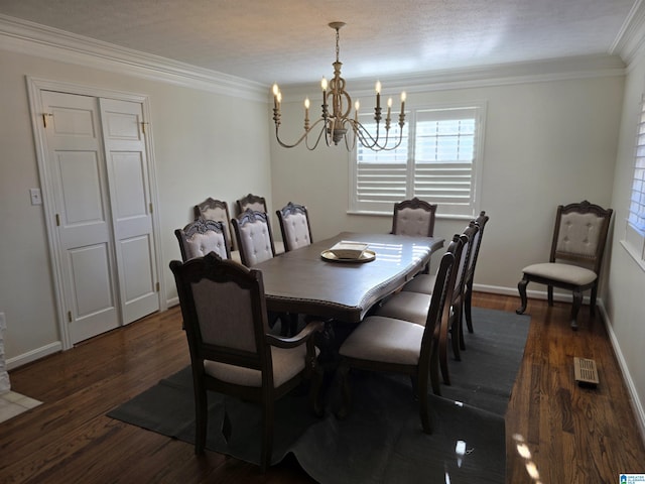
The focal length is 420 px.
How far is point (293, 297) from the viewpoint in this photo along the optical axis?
2264 mm

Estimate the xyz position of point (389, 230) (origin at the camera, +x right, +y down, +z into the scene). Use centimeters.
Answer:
(80, -14, 509)

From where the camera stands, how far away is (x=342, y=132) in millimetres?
2928

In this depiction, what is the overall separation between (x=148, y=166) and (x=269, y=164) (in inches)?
76.6

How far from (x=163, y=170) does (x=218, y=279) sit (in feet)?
8.79

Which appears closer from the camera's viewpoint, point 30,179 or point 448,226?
point 30,179

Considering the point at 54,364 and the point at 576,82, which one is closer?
the point at 54,364

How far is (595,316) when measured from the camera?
12.8 feet

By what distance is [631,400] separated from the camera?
252cm

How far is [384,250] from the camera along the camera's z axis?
342cm

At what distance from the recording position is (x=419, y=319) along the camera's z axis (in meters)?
2.73

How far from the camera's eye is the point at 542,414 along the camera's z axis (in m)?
2.42

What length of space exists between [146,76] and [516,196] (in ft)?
12.4

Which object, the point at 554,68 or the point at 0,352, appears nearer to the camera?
the point at 0,352

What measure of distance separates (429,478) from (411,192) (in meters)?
3.43

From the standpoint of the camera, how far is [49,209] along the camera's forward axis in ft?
10.4

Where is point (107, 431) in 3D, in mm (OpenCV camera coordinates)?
(-1182, 1038, 2334)

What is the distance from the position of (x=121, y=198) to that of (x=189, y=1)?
1908 millimetres

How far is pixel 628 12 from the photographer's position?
268 cm

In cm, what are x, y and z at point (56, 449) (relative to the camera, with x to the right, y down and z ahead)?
(-137, 107, 219)

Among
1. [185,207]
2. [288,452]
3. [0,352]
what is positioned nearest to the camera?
[288,452]

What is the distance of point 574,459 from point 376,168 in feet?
11.8

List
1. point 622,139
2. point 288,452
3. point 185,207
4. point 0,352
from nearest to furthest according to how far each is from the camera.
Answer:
point 288,452, point 0,352, point 622,139, point 185,207
